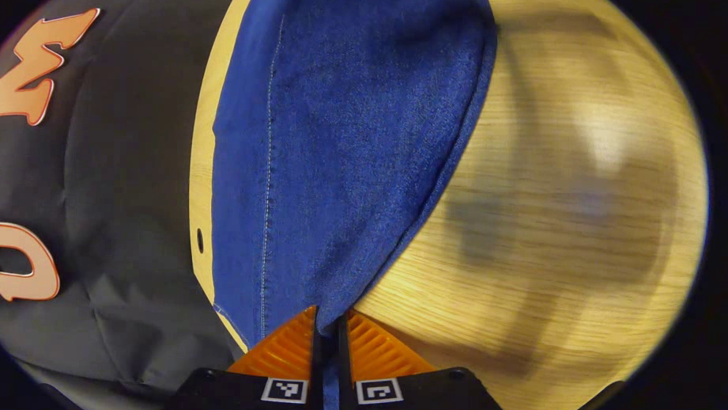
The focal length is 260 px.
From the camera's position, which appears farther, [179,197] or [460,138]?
[179,197]

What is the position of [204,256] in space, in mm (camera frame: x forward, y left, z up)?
(427, 318, -122)

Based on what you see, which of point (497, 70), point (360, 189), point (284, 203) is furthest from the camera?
point (284, 203)

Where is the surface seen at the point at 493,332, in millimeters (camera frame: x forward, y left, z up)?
(84, -57, -59)

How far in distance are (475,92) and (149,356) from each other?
874 mm

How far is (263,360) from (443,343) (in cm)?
8.0

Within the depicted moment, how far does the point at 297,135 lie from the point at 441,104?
0.329ft

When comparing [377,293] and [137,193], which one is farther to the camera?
[137,193]

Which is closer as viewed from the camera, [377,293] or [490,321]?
[490,321]

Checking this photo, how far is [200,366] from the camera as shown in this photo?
47.0 centimetres

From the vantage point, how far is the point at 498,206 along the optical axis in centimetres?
8.5

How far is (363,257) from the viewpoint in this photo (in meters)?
0.122

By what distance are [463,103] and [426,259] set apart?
74 mm

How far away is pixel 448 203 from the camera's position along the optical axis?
3.88 inches

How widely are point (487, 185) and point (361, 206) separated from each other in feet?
0.192

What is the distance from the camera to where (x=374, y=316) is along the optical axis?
0.418 feet

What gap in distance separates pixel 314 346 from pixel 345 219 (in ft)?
0.233

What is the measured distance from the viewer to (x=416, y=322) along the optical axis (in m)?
0.110

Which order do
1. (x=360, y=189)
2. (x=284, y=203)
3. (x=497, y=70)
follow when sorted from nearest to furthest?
(x=497, y=70), (x=360, y=189), (x=284, y=203)

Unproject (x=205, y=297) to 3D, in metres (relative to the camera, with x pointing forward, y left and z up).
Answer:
(0.588, 0.454, -0.313)

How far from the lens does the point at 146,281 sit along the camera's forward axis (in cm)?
44.7

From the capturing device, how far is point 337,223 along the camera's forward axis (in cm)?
13.1

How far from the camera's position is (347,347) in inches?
3.64
